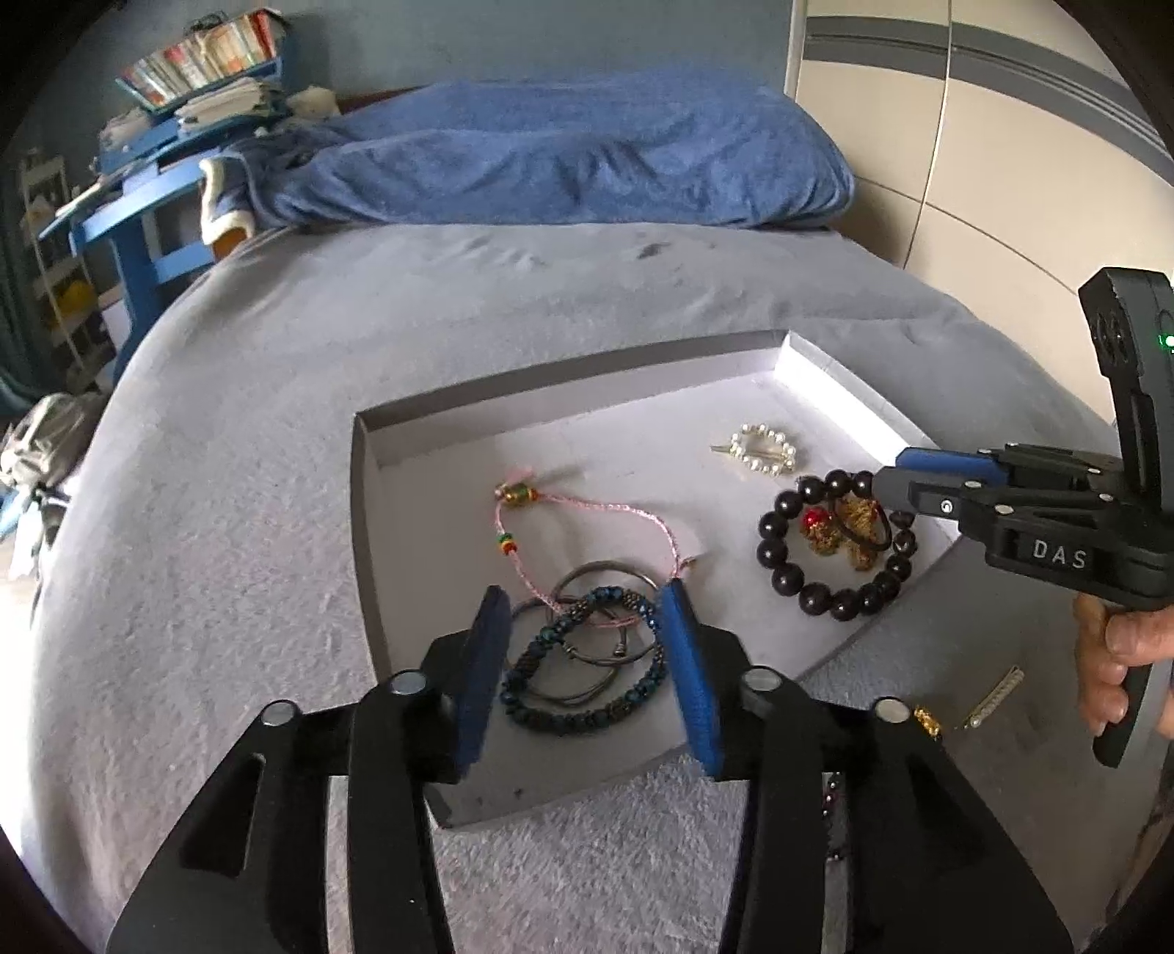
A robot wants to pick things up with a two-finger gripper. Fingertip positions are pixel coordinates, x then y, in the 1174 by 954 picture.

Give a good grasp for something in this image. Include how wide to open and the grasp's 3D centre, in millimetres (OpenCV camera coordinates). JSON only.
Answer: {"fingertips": [[508, 480], [523, 518]], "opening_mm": 26, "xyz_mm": [-34, 6, 210]}

